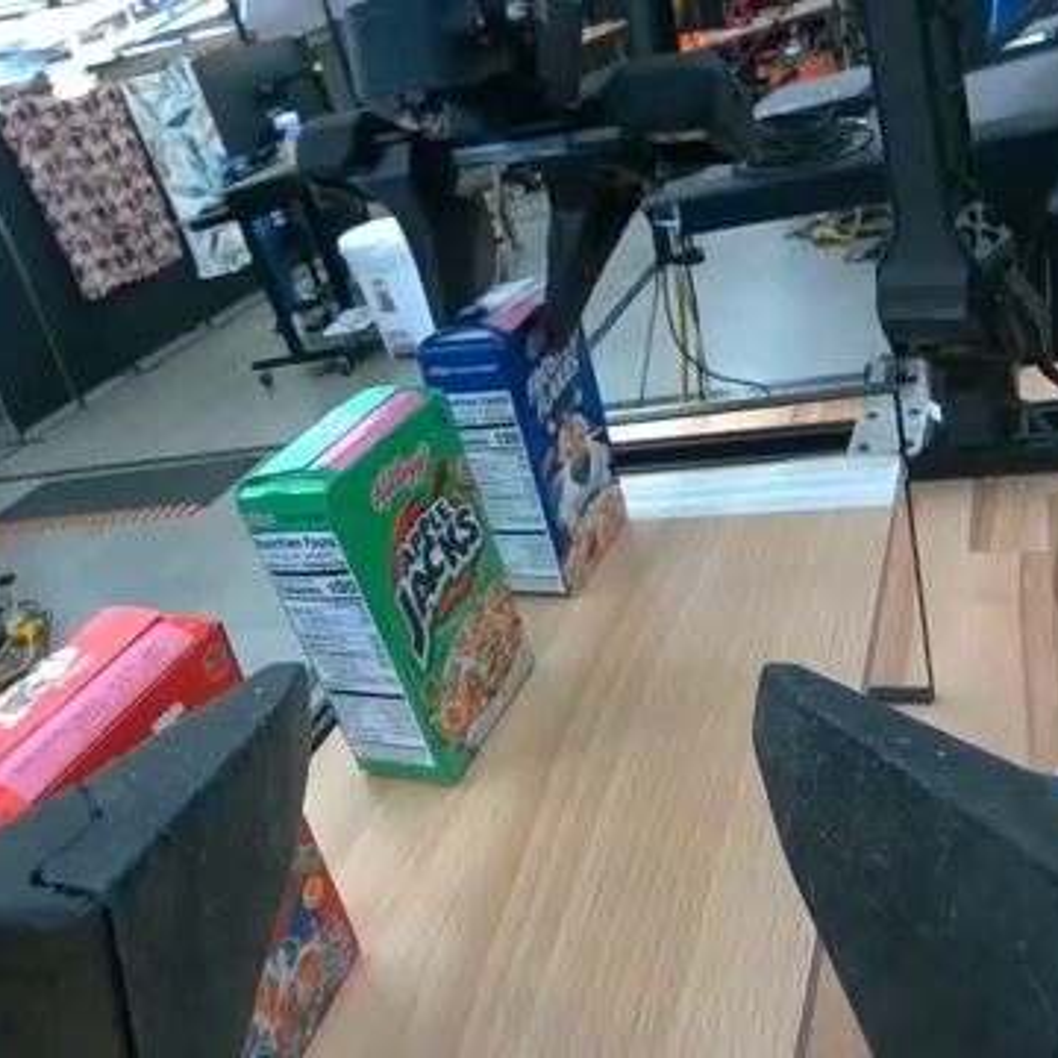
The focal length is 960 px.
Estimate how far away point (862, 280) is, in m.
3.452
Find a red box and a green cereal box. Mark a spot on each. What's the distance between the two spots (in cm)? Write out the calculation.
Red box: at (142, 665), depth ≈ 21.5 cm
Green cereal box: at (360, 504), depth ≈ 29.5 cm
Gap in the image plane ≈ 5.7 cm
Depth gap = 29.5 - 21.5 = 8.0 cm
Straight-line distance = sqrt(gap in the image plane^2 + depth gap^2) = sqrt(5.7^2 + 8.0^2) = 9.8 cm
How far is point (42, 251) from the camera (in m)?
5.121
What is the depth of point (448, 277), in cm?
40.4
